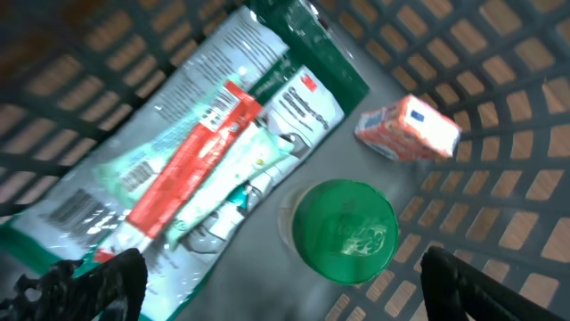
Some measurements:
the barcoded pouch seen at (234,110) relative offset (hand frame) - 4 centimetres left, 1 centimetre up and 14 centimetres forward
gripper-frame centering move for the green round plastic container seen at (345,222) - 3 centimetres right, 3 centimetres down
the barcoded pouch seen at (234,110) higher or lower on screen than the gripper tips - higher
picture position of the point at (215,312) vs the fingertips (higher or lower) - lower
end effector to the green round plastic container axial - 6 centimetres
